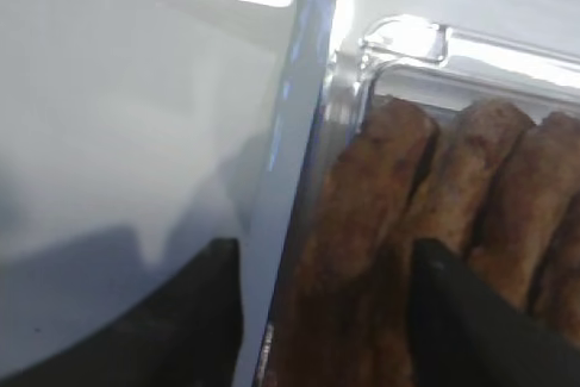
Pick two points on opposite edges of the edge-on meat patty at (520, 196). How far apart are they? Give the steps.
True span ≈ 1.8 cm
Endpoints: (496, 184), (560, 218)
Span in pixels = sqrt((560 - 496)^2 + (218 - 184)^2) = 72 px
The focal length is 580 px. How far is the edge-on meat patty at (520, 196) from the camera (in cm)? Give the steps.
Distance from the camera = focal length * true span / span in pixels = 580 * 1.8 / 72 = 14.5 cm
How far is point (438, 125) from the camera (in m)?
0.143
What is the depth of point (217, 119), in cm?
17.9
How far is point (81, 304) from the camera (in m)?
0.176
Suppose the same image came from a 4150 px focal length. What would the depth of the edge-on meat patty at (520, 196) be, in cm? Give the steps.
Distance from the camera = focal length * true span / span in pixels = 4150 * 1.8 / 72 = 103.8 cm
